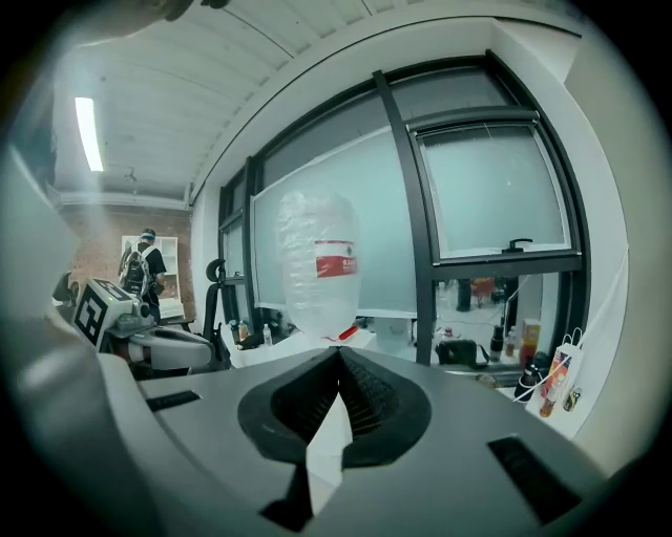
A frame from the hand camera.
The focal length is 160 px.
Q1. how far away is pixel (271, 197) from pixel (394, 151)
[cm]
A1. Best guess: 121.2 centimetres.

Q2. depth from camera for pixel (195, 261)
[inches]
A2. It's about 83.5 inches away.

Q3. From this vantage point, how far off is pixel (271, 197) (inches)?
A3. It's 57.6 inches away.

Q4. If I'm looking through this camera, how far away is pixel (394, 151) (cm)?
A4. 82.6 centimetres, roughly.

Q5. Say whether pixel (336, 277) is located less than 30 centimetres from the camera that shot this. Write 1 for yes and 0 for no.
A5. 0

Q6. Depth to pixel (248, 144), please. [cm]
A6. 140.6 centimetres from the camera.

